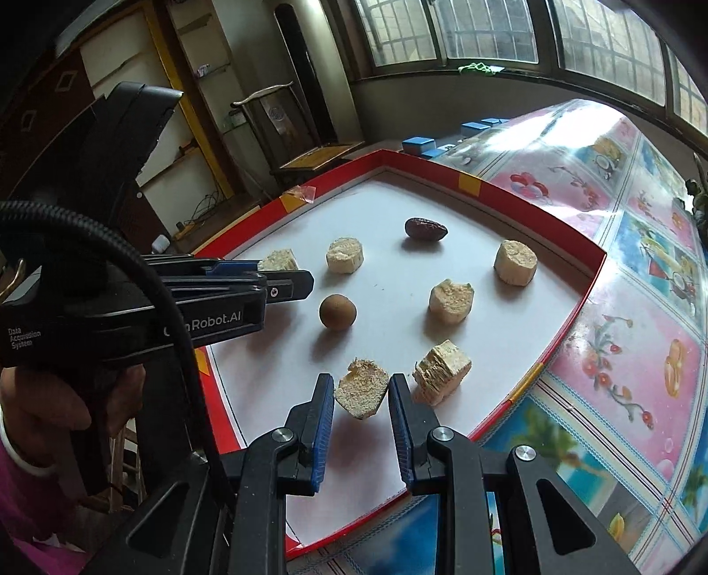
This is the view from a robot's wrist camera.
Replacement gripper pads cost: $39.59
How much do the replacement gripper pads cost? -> The replacement gripper pads cost $39.59.
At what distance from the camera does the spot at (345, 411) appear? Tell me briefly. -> About 0.14 metres.
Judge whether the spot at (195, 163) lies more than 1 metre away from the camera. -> Yes.
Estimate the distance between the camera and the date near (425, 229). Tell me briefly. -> Roughly 0.19 metres from the viewpoint.
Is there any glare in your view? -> Yes, bright light is reflecting off the shiny patterned tablecloth near the windows.
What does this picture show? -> My gripper's jaws are around a pale, rough chunk over a white tray with a red rim, which holds more pale chunks, a brown ball and a dark wrinkled item, while another hand-held gripper reaches in from the left.
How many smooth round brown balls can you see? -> I can see one smooth round brown ball.
